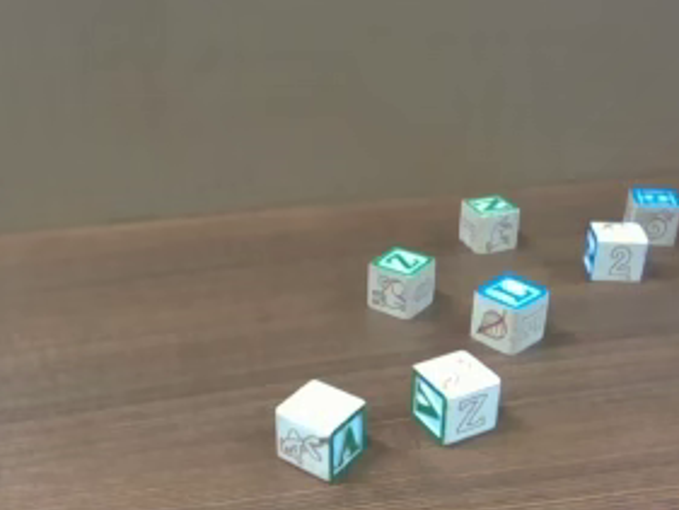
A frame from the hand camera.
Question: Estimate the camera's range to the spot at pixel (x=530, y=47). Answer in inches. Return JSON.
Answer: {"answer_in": 24.2}

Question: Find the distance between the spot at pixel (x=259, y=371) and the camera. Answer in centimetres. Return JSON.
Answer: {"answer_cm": 42.6}

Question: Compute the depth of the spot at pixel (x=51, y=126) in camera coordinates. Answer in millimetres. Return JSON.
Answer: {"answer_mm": 565}

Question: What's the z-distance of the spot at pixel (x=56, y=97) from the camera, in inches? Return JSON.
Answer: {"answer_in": 22.0}

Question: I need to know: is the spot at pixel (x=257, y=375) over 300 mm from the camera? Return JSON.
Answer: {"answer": true}

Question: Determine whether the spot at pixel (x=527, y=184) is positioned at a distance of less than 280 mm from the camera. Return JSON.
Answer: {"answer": false}

